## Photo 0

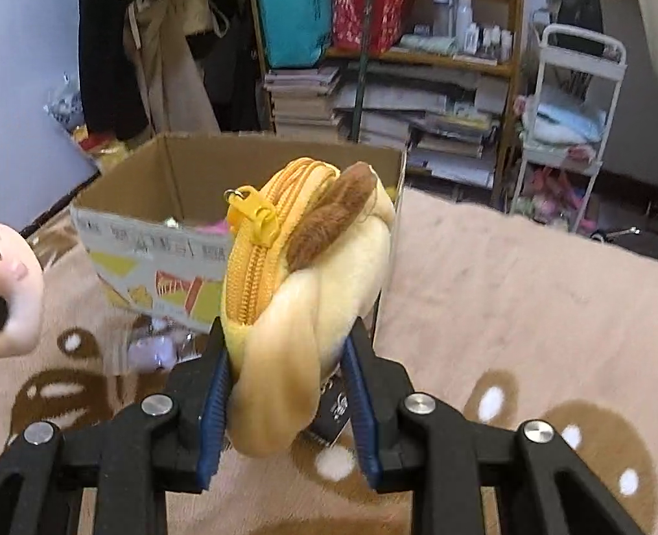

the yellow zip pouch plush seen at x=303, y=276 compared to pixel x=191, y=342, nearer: the yellow zip pouch plush seen at x=303, y=276
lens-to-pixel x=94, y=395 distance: 275 millimetres
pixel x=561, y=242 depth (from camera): 398 millimetres
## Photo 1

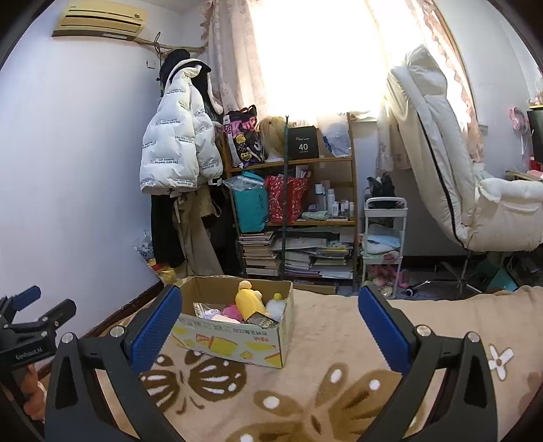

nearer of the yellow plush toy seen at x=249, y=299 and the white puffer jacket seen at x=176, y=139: the yellow plush toy
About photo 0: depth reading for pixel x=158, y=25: 846 millimetres
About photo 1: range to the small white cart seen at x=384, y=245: 858 millimetres
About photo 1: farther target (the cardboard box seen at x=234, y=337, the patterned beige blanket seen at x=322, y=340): the patterned beige blanket
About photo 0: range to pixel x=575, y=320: 317 millimetres
